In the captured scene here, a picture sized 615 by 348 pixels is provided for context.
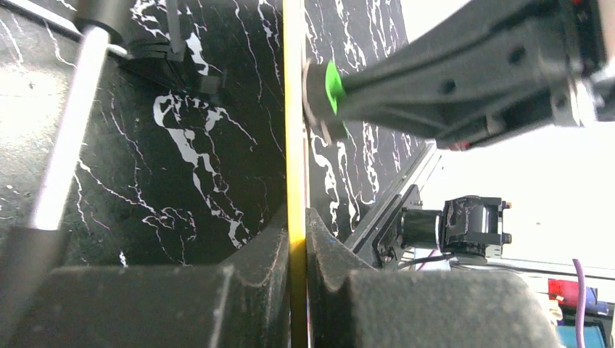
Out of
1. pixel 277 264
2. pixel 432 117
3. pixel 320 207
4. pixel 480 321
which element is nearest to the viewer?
pixel 480 321

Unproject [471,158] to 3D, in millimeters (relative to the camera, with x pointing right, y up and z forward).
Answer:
(378, 41, 693)

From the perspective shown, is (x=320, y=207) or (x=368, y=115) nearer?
(x=368, y=115)

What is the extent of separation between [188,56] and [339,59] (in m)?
0.242

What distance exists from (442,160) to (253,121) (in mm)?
596

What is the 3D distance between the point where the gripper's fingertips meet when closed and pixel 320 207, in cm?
19.2

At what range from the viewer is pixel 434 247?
0.463 m

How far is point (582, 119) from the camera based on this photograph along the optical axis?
123 mm

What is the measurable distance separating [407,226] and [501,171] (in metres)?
0.333

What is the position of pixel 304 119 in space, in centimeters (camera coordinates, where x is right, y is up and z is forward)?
(0.2, 3.5, 19.1)

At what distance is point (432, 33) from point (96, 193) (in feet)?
0.650

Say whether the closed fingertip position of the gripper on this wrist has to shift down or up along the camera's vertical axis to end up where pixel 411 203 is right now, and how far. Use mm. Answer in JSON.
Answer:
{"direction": "down", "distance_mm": 29}

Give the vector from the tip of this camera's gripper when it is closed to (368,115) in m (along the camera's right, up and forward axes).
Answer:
(0.044, 0.056, 0.049)

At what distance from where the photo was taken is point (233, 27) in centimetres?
25.3

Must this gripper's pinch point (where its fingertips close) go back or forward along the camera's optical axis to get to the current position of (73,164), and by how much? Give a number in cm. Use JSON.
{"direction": "back", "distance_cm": 8.4}

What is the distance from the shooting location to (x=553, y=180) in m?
0.620

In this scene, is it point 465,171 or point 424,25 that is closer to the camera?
point 424,25

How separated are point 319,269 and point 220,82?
0.542ft

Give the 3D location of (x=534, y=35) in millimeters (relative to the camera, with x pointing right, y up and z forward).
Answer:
(90, 55, 120)

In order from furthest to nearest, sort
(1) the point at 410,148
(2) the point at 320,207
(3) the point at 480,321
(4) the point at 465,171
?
(4) the point at 465,171 → (1) the point at 410,148 → (2) the point at 320,207 → (3) the point at 480,321

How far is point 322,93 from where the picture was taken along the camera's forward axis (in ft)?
0.583

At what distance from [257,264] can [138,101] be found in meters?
0.157

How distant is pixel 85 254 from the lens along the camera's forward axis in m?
0.165

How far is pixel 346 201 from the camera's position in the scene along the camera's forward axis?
15.13 inches

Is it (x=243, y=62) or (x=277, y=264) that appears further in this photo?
(x=243, y=62)

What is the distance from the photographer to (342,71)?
39.2cm

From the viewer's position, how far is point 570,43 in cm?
12.0
